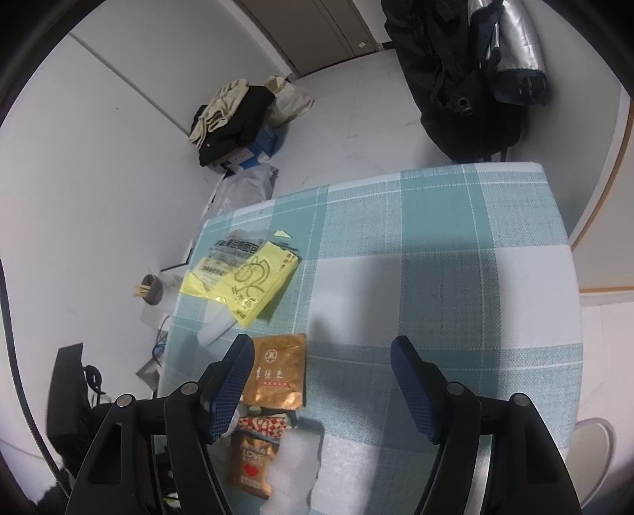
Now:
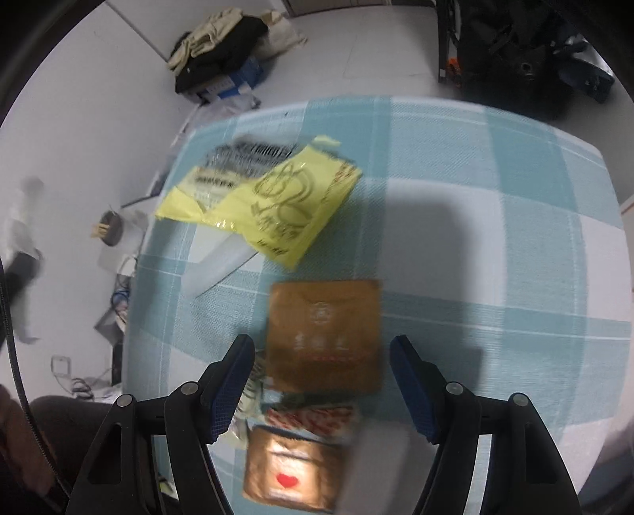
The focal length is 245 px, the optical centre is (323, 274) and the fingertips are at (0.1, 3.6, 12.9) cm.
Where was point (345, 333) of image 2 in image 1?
[283, 368]
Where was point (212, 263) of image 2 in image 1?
[215, 323]
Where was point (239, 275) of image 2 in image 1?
[231, 332]
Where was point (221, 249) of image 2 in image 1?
[220, 314]
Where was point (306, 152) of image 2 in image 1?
[266, 247]
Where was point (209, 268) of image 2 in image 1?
[214, 327]
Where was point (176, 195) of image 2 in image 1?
[192, 278]
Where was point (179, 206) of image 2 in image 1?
[194, 286]
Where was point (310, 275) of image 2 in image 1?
[268, 332]
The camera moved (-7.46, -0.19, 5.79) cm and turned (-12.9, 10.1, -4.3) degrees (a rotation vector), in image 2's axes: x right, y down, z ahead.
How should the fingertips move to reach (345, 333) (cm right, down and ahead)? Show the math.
Same point in image 1: (283, 368)
Lens distortion: small
With the camera's turn undone = (283, 368) rotated by (12.9, -10.1, 4.3) degrees = (235, 307)
Disparity in x = 235 − 345 = -110 px
Pixels from centre = 235 − 323 = -88 px
Depth = (focal length × move right − pixels from centre × move ahead) ÷ disparity = (245 × (-7.46) − (-88) × 5.79) ÷ (-110) = (-1827.7 − (-509.52)) ÷ (-110) = -1318.18 ÷ (-110) = 12.0 cm
Right of the camera = (x − centre x) × depth ÷ focal length = (345 − 323) × 12.0 ÷ 245 = 1.1 cm
Down from the camera = (y − centre y) × depth ÷ focal length = (333 − 274) × 12.0 ÷ 245 = 2.9 cm
Offset = (right, down, depth) − fingertips = (1.1, 2.9, 12.0) − (0.1, 3.6, 12.9) = (1.0, -0.7, -0.9) cm
Would closing now pinch that exact spot? yes
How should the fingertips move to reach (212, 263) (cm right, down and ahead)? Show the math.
Same point in image 1: (215, 323)
Lens distortion: too large to triangulate
Depth ≈ 14.9 cm
Right of the camera ≈ -7.3 cm
Down from the camera ≈ -0.7 cm
Offset = (right, down, depth) − fingertips = (-7.3, -0.7, 14.9) − (0.1, 3.6, 12.9) = (-7.4, -4.3, 2.0) cm
Would closing now pinch that exact spot? no
